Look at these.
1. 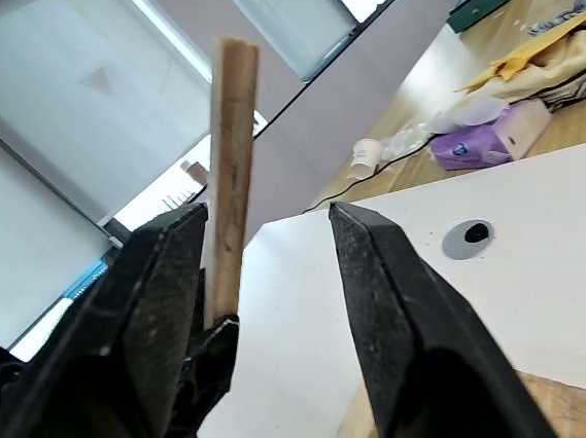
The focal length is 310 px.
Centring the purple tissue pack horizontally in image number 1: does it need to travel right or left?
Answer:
Left.
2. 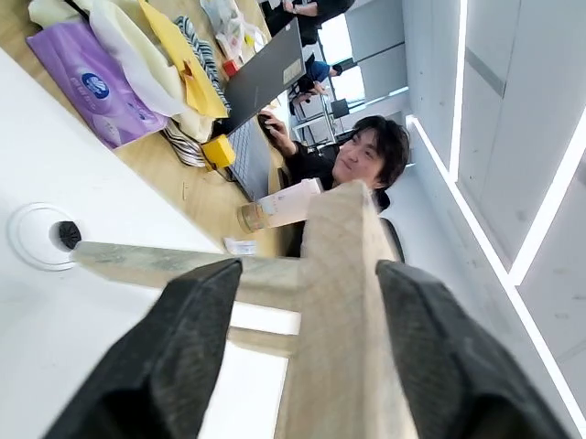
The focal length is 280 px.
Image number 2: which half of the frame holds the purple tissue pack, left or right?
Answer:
Left.
